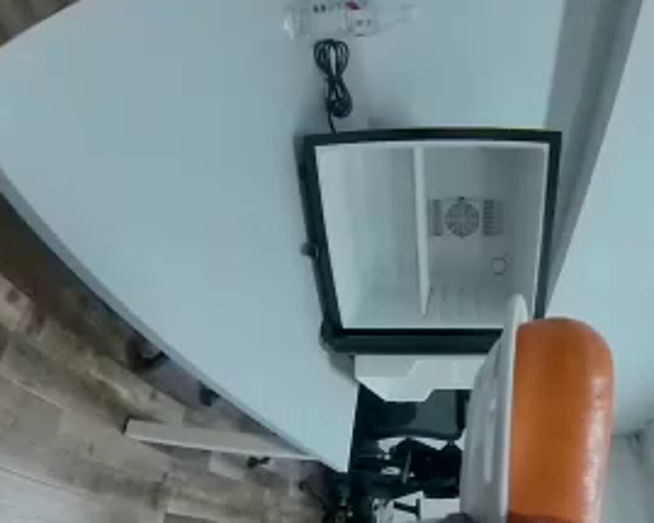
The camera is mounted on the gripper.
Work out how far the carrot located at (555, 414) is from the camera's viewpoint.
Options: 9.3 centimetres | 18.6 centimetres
9.3 centimetres
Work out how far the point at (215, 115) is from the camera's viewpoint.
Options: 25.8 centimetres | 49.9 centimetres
49.9 centimetres
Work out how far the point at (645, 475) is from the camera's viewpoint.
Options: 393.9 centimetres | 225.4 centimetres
225.4 centimetres
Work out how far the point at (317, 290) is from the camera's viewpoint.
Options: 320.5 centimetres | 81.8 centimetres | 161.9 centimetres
81.8 centimetres
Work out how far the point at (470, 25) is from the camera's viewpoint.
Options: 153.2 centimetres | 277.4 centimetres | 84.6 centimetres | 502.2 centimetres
84.6 centimetres
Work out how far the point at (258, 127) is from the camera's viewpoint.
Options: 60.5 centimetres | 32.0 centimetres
60.5 centimetres
